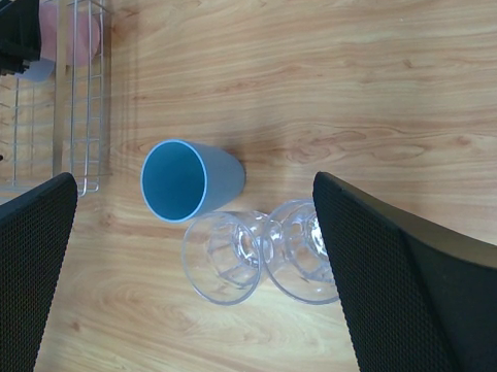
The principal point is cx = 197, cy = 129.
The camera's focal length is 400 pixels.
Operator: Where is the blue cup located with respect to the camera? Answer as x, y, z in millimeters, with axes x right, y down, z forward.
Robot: -9, 57, 448
